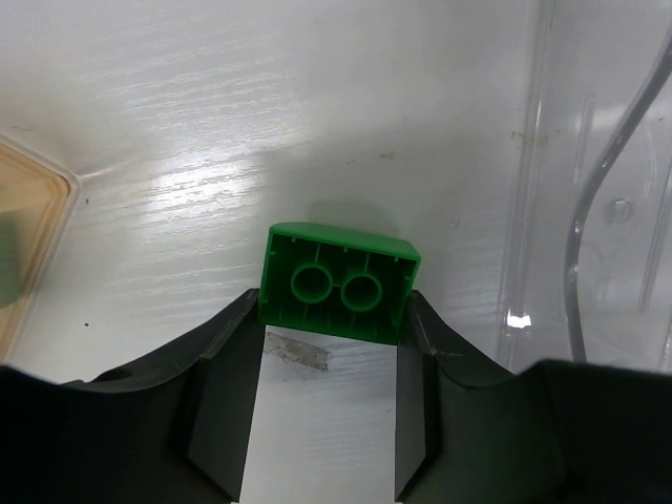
(1) What width must the gripper clear to close on the green lego @ [332, 280]? [metres] Return JSON.
Solution: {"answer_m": 0.047}
(2) Checking: how far is the green lego @ [332, 280] from my camera right now? [metres] Return JSON.
Solution: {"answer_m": 0.129}
(3) What distance is the tan wood-coloured tray from the camera at? [metres] Return JSON.
Solution: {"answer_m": 0.145}
